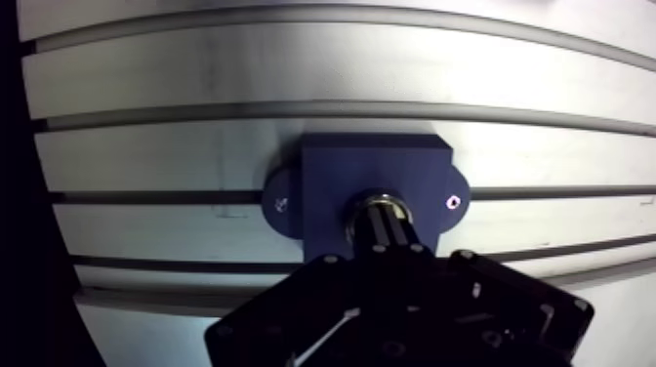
need distance the bearing at (378, 200) to the blue housing at (327, 171) Approximately 2.8 centimeters.
whats closer to the camera the spot at pixel (226, 268) or the blue housing at (327, 171) The blue housing at (327, 171).
Depth estimate for the bearing at (378, 200), please. Approximately 17.9 centimeters.
Estimate how far the spot at pixel (381, 216) lies from the spot at pixel (279, 123) in the physical scene. Approximately 7.2 centimeters.
the depth at the spot at pixel (381, 216)? Approximately 16.5 centimeters.
